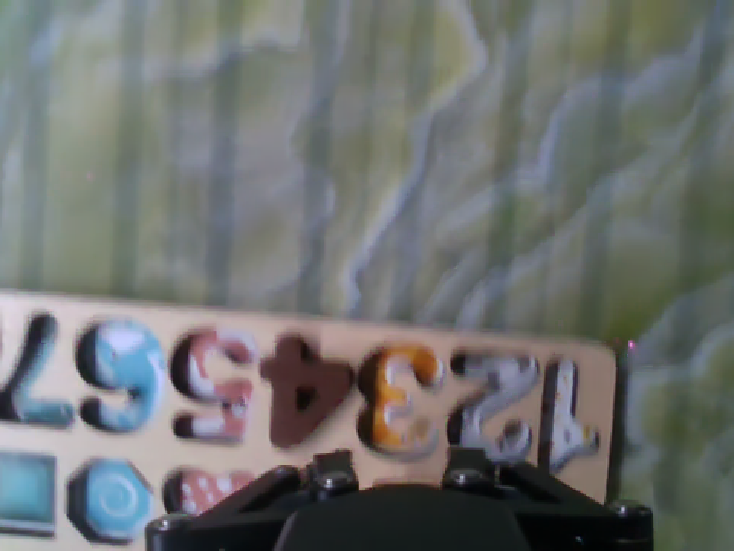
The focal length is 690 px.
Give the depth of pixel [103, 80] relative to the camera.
299mm.
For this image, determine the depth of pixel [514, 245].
289mm.
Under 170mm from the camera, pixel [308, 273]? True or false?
False.
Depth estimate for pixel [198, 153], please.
298mm.
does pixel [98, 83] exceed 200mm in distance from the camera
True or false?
True.
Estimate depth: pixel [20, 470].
311mm.
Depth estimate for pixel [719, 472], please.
289mm.
